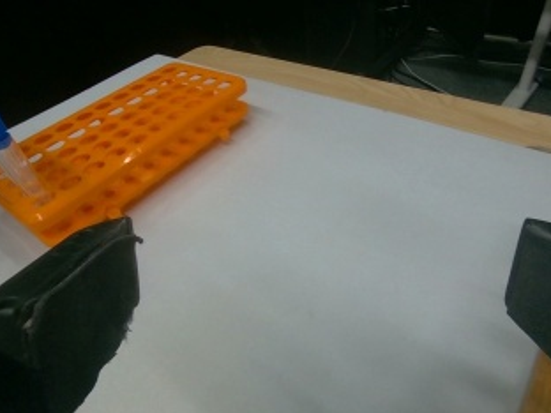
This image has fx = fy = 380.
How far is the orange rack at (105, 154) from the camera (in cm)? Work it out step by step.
Actual size ≈ 23.6 cm
Opposite edges: (9, 211), (245, 85)
Size in the image = √((245 - 9)² + (211 - 85)²) = 268 px
Depth = focal length · actual size / size in the image = 380 · 23.6 / 268 = 33.5 cm
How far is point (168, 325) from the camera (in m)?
0.25
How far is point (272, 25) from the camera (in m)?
1.51
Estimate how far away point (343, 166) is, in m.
0.35
